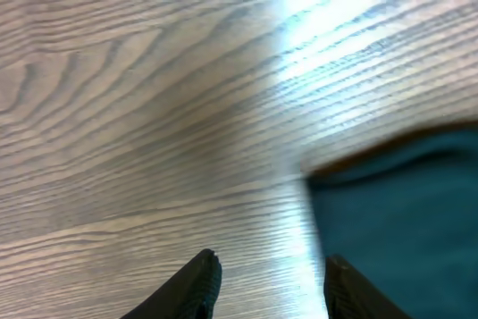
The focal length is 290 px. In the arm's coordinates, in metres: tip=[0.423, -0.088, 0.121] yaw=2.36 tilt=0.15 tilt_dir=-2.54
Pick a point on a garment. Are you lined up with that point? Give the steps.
Garment: at (435, 214)
Spot straight below the gripper: (266, 154)
Error right in the picture ≈ 0.139 m
Error up in the picture ≈ -0.051 m
Picture right, in the arm's axes = (cos(yaw), sin(yaw)) = (cos(2.36), sin(2.36)) = (-0.710, 0.704)
Picture up, in the arm's axes = (-sin(yaw), cos(yaw)) = (-0.704, -0.710)
Move = error right × picture right + error up × picture up = 0.139 × (-0.710, 0.704) + (-0.051) × (-0.704, -0.710) = (-0.063, 0.134) m
Goal = tip + move = (0.423, -0.088) + (-0.063, 0.134) = (0.360, 0.046) m
Distance to move = √((-0.063)² + 0.134²) = 0.148 m
Lined up (within 0.02 m)? 0.148 ≥ 0.02, so no
